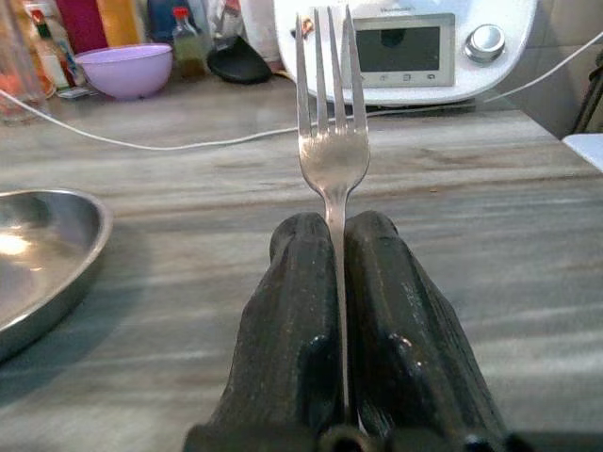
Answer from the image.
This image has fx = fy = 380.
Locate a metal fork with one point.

(332, 141)

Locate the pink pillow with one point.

Pink pillow not found.

